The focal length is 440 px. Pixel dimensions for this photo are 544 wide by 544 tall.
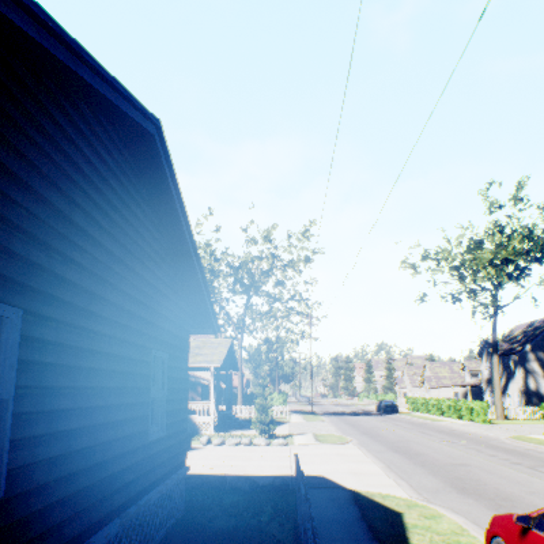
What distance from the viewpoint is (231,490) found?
39.5ft

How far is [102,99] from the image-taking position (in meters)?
4.83

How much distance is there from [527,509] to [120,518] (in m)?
9.83

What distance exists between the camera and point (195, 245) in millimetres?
8844

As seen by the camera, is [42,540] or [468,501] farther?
[468,501]

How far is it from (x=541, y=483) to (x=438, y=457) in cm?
520

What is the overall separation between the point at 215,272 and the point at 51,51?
132 feet

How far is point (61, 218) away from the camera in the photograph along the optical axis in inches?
183

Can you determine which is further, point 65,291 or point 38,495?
point 65,291

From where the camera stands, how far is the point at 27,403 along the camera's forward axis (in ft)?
12.5

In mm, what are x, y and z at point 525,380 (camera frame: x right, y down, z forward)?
(27777, 12089, 49048)

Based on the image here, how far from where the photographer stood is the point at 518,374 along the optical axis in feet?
164

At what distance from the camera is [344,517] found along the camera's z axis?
9266 mm

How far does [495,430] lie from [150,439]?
30.1 m

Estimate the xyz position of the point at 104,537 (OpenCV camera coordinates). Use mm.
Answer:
(-2094, 3303, 5045)

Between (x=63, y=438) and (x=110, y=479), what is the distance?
1561 millimetres

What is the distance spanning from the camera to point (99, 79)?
4571 millimetres

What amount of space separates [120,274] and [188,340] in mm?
4639

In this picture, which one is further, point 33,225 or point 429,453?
point 429,453

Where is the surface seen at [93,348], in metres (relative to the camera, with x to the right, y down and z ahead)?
(-2.25, 0.97, 5.24)

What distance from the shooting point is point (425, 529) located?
853 centimetres

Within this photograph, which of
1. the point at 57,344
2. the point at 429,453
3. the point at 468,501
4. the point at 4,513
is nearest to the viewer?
the point at 4,513

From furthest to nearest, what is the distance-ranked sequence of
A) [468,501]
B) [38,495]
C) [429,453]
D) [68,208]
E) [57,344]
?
1. [429,453]
2. [468,501]
3. [68,208]
4. [57,344]
5. [38,495]
